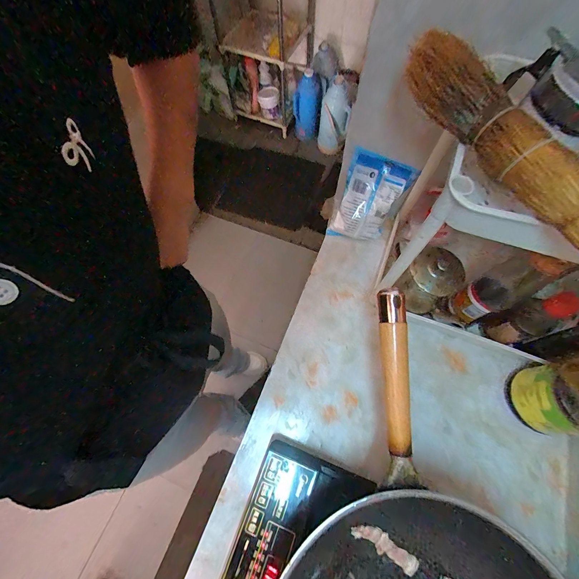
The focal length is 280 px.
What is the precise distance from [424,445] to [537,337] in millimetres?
241

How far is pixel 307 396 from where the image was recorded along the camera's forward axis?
47.0 cm

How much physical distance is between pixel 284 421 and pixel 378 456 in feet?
0.49

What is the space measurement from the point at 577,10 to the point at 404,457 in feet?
1.46

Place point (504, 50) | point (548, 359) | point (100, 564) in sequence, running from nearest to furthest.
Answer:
point (504, 50) → point (548, 359) → point (100, 564)

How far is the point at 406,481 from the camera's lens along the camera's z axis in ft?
1.00

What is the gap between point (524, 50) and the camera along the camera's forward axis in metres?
0.31

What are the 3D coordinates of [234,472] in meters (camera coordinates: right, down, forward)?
(-0.084, 0.283, 0.432)

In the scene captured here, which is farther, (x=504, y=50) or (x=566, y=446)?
(x=566, y=446)

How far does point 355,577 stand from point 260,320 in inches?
38.76

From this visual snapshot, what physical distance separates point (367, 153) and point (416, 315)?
29.1 centimetres

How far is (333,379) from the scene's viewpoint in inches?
18.58

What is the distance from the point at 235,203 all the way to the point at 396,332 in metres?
0.69

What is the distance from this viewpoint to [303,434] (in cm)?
45.1

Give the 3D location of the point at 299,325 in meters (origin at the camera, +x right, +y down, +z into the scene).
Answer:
(0.019, 0.066, 0.516)

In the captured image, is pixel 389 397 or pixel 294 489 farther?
pixel 294 489

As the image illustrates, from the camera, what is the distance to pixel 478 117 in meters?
0.25

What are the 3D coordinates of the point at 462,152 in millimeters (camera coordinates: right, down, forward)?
(206, -163, 334)

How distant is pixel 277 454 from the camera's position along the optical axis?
0.39 metres

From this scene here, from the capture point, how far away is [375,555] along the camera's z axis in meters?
0.34

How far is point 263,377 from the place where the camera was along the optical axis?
3.758 ft

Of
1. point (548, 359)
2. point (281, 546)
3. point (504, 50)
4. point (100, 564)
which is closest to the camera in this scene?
point (504, 50)

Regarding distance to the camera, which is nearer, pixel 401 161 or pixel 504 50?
pixel 504 50
